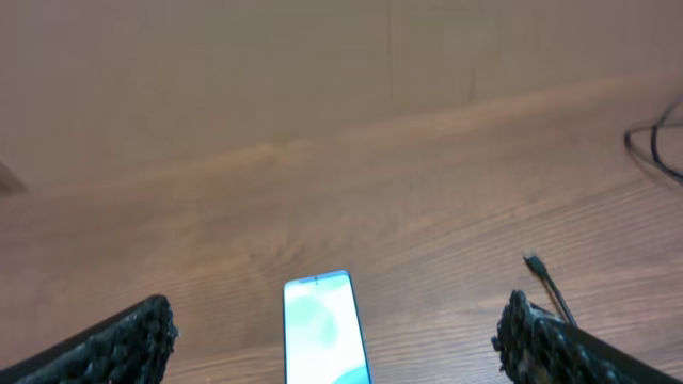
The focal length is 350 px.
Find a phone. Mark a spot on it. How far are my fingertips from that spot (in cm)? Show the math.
Where the fingertips would meet: at (339, 315), depth ≈ 9.5 cm
Phone: at (326, 356), depth ≈ 31.3 cm
Forward = object depth - fingertip depth = 31.3 - 9.5 = 21.8 cm
Right of the fingertips ≈ -1.4 cm
Down from the fingertips ≈ 11.5 cm
Distance = sqrt(forward^2 + right^2 + down^2) = sqrt(21.8^2 + (-1.4)^2 + 11.5^2) = 24.7 cm
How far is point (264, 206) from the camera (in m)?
0.492
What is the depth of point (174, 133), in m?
0.589
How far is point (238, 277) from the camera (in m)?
0.406
